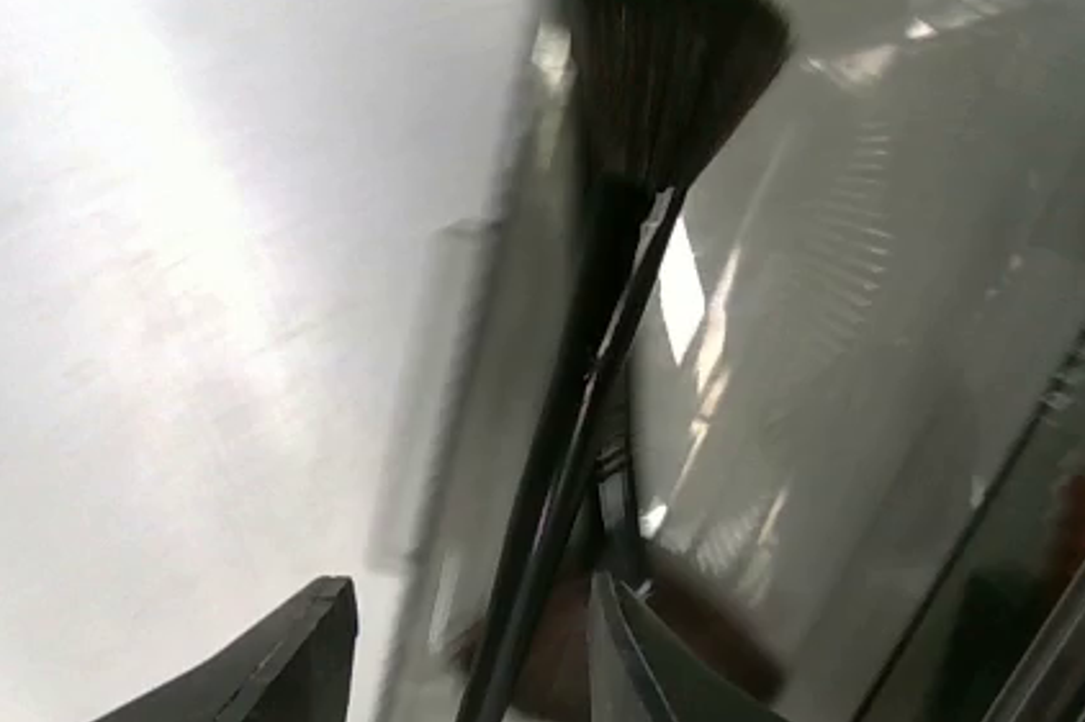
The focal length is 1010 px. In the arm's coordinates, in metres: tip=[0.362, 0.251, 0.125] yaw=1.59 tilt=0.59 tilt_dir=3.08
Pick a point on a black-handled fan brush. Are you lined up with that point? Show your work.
Black-handled fan brush: at (680, 50)
Going straight down, the gripper lands at: (465, 425)
Gap right in the image: about 0.048 m
Gap up in the image: about 0.087 m
Image right, in the arm's axes = (cos(yaw), sin(yaw)) = (cos(1.59), sin(1.59)) = (-0.019, 1.000)
Image up, in the arm's axes = (-sin(yaw), cos(yaw)) = (-1.000, -0.019)
Move = gap right * image right + gap up * image up = 0.048 * (-0.019, 1.000) + 0.087 * (-1.000, -0.019) = (-0.088, 0.046) m
New position = tip + move = (0.362, 0.251) + (-0.088, 0.046) = (0.274, 0.297) m
Distance to move = sqrt((-0.088)^2 + 0.046^2) = 0.099 m
Lined up (within 0.02 m)? 0.099 >= 0.02, so no
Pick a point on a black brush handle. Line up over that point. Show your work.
Black brush handle: at (559, 463)
Going straight down, the gripper lands at: (465, 425)
Gap right in the image: about 0.021 m
Gap up in the image: about -0.003 m
Image right, in the arm's axes = (cos(yaw), sin(yaw)) = (cos(1.59), sin(1.59)) = (-0.019, 1.000)
Image up, in the arm's axes = (-sin(yaw), cos(yaw)) = (-1.000, -0.019)
Move = gap right * image right + gap up * image up = 0.021 * (-0.019, 1.000) + (-0.003) * (-1.000, -0.019) = (0.003, 0.021) m
New position = tip + move = (0.362, 0.251) + (0.003, 0.021) = (0.365, 0.272) m
Distance to move = sqrt(0.003^2 + 0.021^2) = 0.021 m
Lined up to begin with (within 0.02 m)? 0.021 >= 0.02, so no
